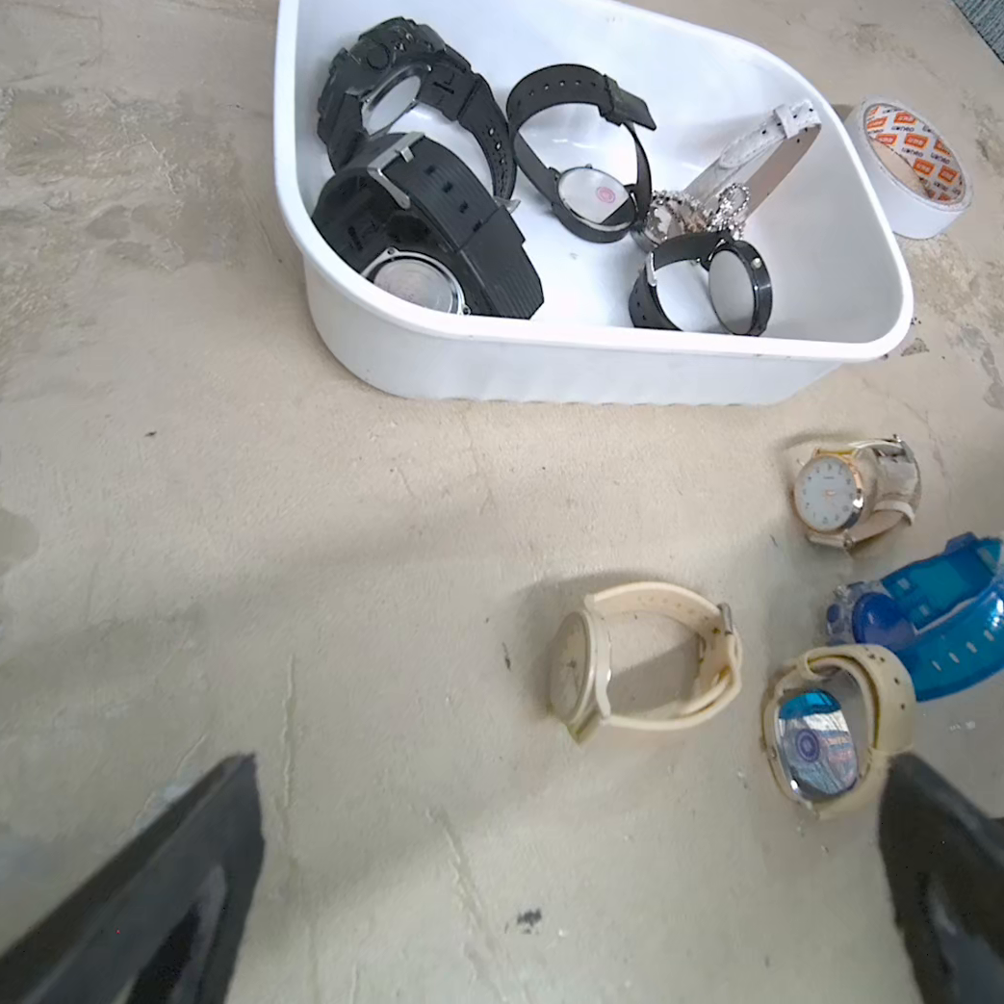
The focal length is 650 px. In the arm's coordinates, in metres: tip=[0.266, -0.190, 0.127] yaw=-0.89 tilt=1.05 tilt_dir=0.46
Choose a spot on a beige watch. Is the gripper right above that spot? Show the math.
Beige watch: at (642, 667)
Where the gripper would land: (439, 805)
Offset right in the picture ≈ 0.066 m
Offset up in the picture ≈ 0.038 m
Picture right, in the arm's axes = (cos(yaw), sin(yaw)) = (cos(-0.89), sin(-0.89)) = (0.629, -0.777)
Picture up, in the arm's axes = (-sin(yaw), cos(yaw)) = (0.777, 0.629)
Move = offset right × picture right + offset up × picture up = 0.066 × (0.629, -0.777) + 0.038 × (0.777, 0.629) = (0.071, -0.027) m
Goal = tip + move = (0.266, -0.190) + (0.071, -0.027) = (0.337, -0.217) m
Length of the move = √(0.071² + (-0.027)²) = 0.076 m
Lined up (within 0.02 m)? 0.076 ≥ 0.02, so no
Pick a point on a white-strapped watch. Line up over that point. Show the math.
White-strapped watch: at (850, 489)
Where the gripper would land: (439, 805)
Offset right in the picture ≈ 0.147 m
Offset up in the picture ≈ 0.102 m
Picture right, in the arm's axes = (cos(yaw), sin(yaw)) = (cos(-0.89), sin(-0.89)) = (0.629, -0.777)
Picture up, in the arm's axes = (-sin(yaw), cos(yaw)) = (0.777, 0.629)
Move = offset right × picture right + offset up × picture up = 0.147 × (0.629, -0.777) + 0.102 × (0.777, 0.629) = (0.172, -0.050) m
Goal = tip + move = (0.266, -0.190) + (0.172, -0.050) = (0.438, -0.240) m
Length of the move = √(0.172² + (-0.050)²) = 0.179 m
Lined up before moving (within 0.02 m)? 0.179 ≥ 0.02, so no
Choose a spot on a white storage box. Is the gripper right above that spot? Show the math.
White storage box: at (563, 373)
Where the gripper would land: (439, 805)
Offset right in the picture ≈ 0.020 m
Offset up in the picture ≈ 0.114 m
Picture right, in the arm's axes = (cos(yaw), sin(yaw)) = (cos(-0.89), sin(-0.89)) = (0.629, -0.777)
Picture up, in the arm's axes = (-sin(yaw), cos(yaw)) = (0.777, 0.629)
Move = offset right × picture right + offset up × picture up = 0.020 × (0.629, -0.777) + 0.114 × (0.777, 0.629) = (0.101, 0.056) m
Goal = tip + move = (0.266, -0.190) + (0.101, 0.056) = (0.367, -0.134) m
Length of the move = √(0.101² + 0.056²) = 0.115 m
Lined up (within 0.02 m)? 0.115 ≥ 0.02, so no
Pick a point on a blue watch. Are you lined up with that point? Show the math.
Blue watch: at (950, 618)
Where the gripper would land: (439, 805)
Offset right in the picture ≈ 0.151 m
Offset up in the picture ≈ 0.048 m
Picture right, in the arm's axes = (cos(yaw), sin(yaw)) = (cos(-0.89), sin(-0.89)) = (0.629, -0.777)
Picture up, in the arm's axes = (-sin(yaw), cos(yaw)) = (0.777, 0.629)
Move = offset right × picture right + offset up × picture up = 0.151 × (0.629, -0.777) + 0.048 × (0.777, 0.629) = (0.132, -0.087) m
Goal = tip + move = (0.266, -0.190) + (0.132, -0.087) = (0.398, -0.277) m
Length of the move = √(0.132² + (-0.087)²) = 0.158 m
Lined up (within 0.02 m)? 0.158 ≥ 0.02, so no
